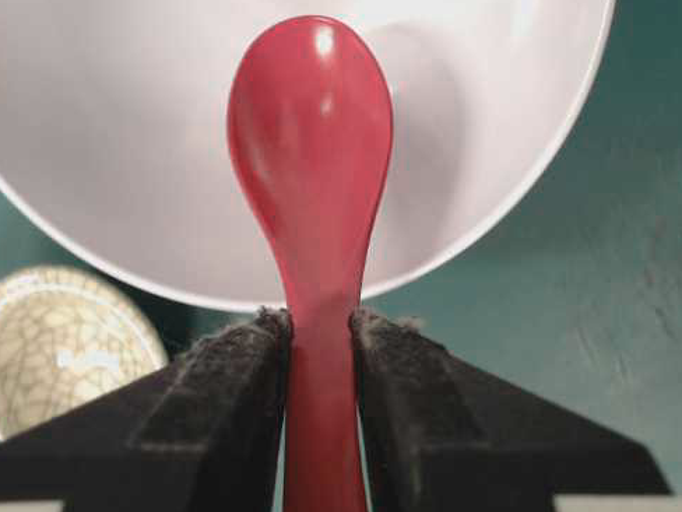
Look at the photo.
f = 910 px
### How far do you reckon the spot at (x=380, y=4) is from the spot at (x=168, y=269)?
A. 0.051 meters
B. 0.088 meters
B

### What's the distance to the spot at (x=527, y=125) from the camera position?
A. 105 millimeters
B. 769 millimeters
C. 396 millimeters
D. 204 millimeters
D

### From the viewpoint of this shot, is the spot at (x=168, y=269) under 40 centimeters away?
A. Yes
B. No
A

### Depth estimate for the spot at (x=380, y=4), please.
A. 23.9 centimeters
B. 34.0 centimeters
A

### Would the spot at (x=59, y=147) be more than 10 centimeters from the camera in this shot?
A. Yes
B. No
A

